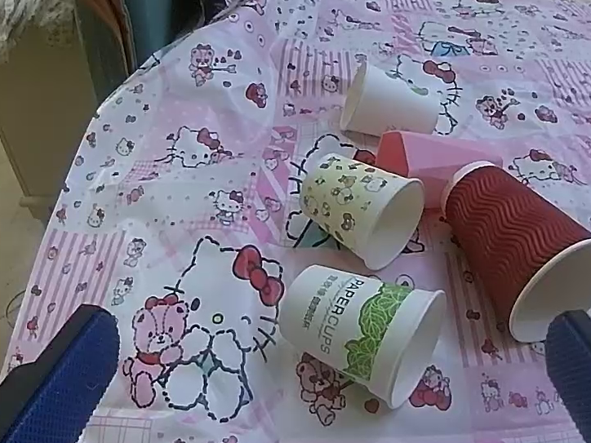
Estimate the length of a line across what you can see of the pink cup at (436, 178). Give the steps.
Actual size ≈ 5.8 cm
Opposite edges: (433, 207), (442, 135)
Size in pixels = √((442 − 433)² + (207 − 135)²) = 73 px
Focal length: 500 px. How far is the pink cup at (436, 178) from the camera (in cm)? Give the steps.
Distance = focal length × actual size ÷ size in pixels = 500 × 5.8 ÷ 73 = 39.7 cm
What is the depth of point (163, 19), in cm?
54.7
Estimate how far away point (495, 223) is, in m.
0.323
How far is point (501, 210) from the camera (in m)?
0.326
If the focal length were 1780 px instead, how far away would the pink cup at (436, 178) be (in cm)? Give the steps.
Distance = focal length × actual size ÷ size in pixels = 1780 × 5.8 ÷ 73 = 141.4 cm
